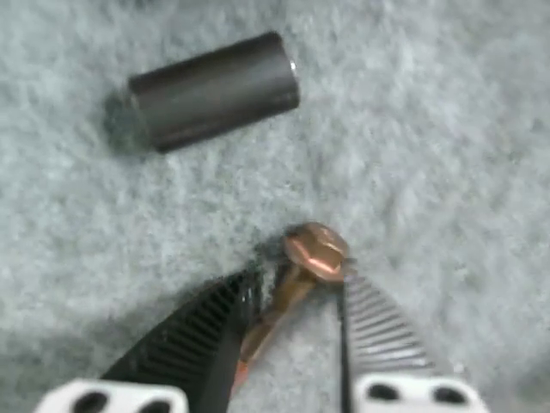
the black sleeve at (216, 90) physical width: 1.7 cm
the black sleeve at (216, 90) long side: 3.5 cm
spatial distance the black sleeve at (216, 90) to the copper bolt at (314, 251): 4.9 cm
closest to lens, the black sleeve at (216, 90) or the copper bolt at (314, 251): The black sleeve
